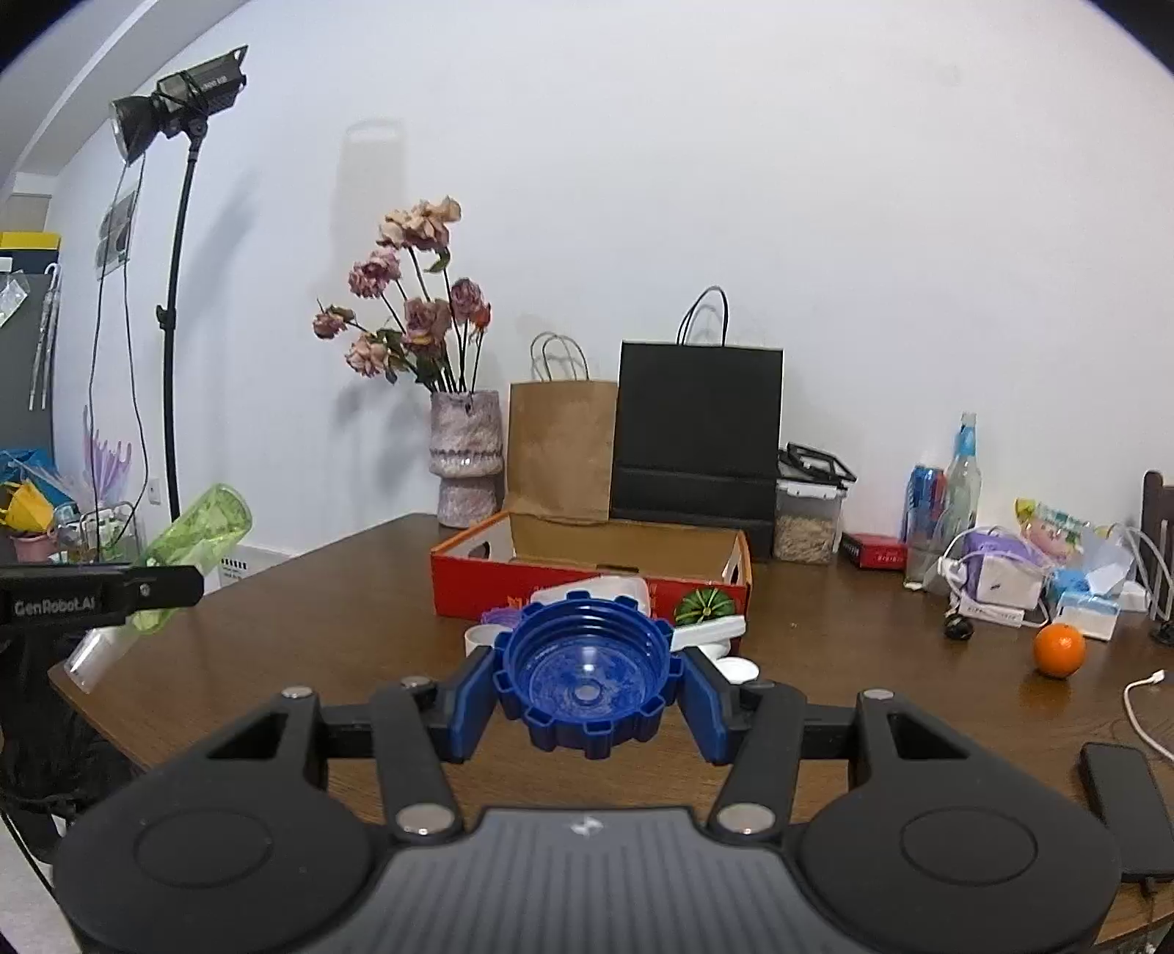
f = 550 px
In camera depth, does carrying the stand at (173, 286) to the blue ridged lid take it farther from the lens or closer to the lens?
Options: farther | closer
closer
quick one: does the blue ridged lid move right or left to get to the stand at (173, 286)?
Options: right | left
left
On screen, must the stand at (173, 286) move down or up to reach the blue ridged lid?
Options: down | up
down
